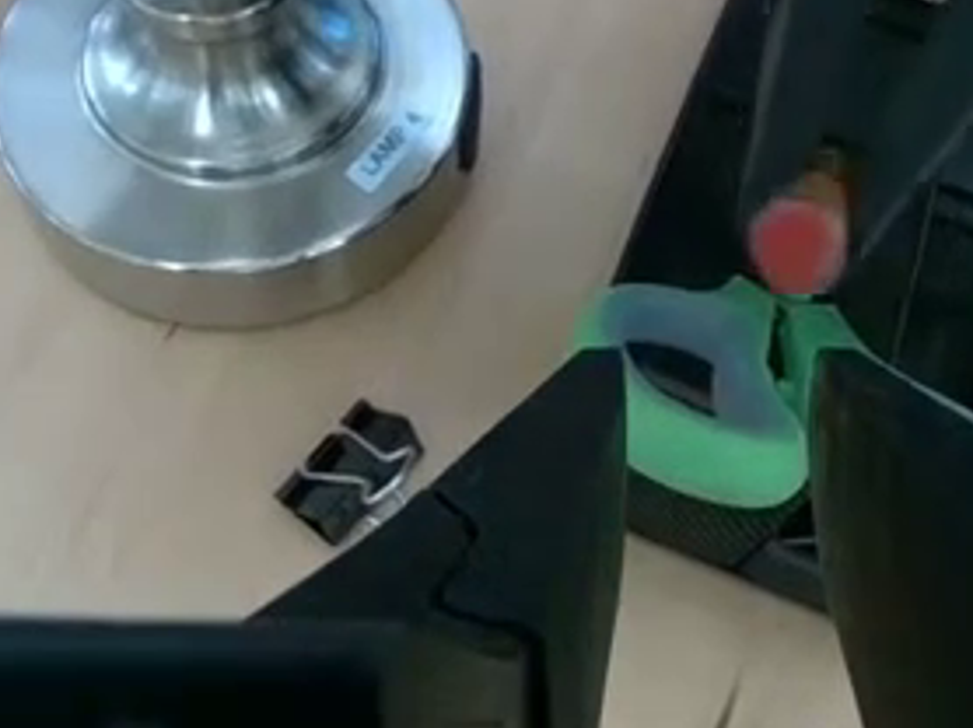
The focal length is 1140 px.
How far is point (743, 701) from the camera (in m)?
0.27
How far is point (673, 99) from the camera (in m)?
0.35
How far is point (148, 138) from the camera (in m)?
0.28
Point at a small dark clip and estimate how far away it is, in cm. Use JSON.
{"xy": [344, 491], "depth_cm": 27.6}
